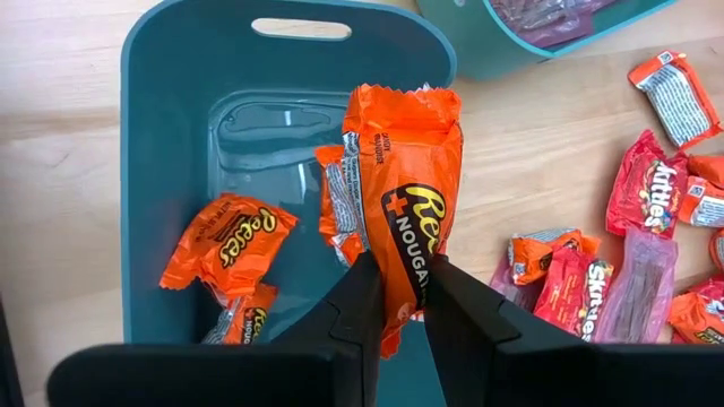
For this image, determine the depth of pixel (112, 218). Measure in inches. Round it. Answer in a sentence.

Pixel (112, 218) has a depth from the camera of 8 in.

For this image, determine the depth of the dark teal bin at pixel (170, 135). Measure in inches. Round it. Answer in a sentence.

The dark teal bin at pixel (170, 135) has a depth from the camera of 7 in.

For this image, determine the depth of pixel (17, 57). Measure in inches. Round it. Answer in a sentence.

Pixel (17, 57) has a depth from the camera of 8 in.

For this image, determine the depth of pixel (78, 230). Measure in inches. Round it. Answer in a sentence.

Pixel (78, 230) has a depth from the camera of 8 in.

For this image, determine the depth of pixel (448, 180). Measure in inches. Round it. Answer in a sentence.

Pixel (448, 180) has a depth from the camera of 4 in.

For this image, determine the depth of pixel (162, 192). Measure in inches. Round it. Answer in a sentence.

Pixel (162, 192) has a depth from the camera of 7 in.

